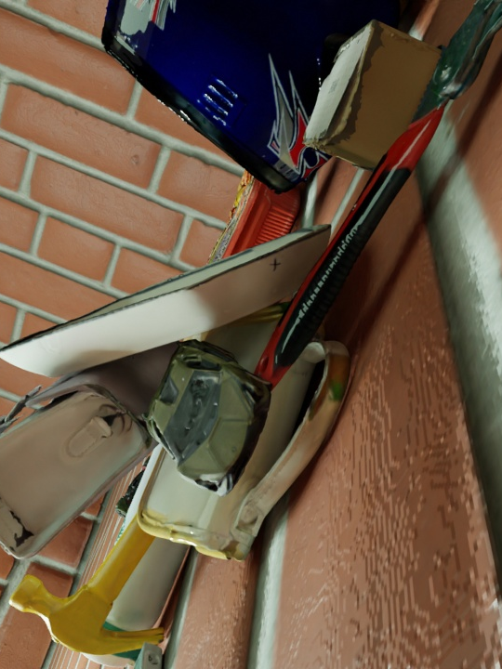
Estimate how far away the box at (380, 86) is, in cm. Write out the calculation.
Edges: (399, 30), (341, 159)
Actual span across the view ≈ 10.0 cm
Span in pixels = sqrt((399 - 341)^2 + (159 - 30)^2) = 141 px
Focal length ≈ 850 px
Depth = focal length * actual span / span in pixels = 850 * 10.0 / 141 = 60.3 cm
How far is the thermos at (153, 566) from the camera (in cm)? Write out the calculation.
Edges: (162, 448), (101, 665)
Actual span across the view ≈ 20.7 cm
Span in pixels = sqrt((162 - 101)^2 + (665 - 448)^2) = 225 px
Depth = focal length * actual span / span in pixels = 850 * 20.7 / 225 = 78.2 cm
